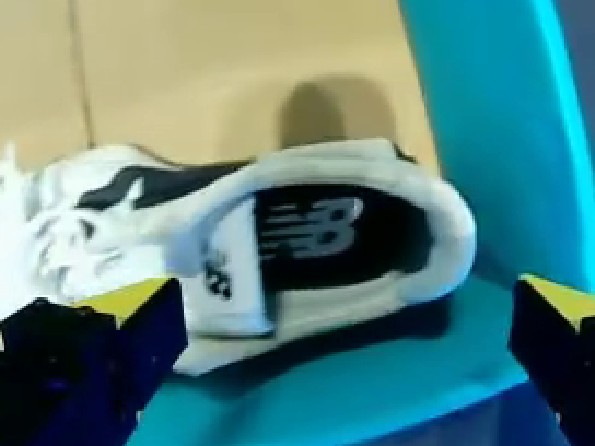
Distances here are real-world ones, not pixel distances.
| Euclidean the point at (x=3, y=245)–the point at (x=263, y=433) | 14.7 centimetres |
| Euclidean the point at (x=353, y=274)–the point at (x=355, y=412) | 7.4 centimetres |
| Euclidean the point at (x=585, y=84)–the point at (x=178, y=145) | 28.9 centimetres |
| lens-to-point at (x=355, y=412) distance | 16.1 centimetres |
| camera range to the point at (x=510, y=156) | 19.1 centimetres |
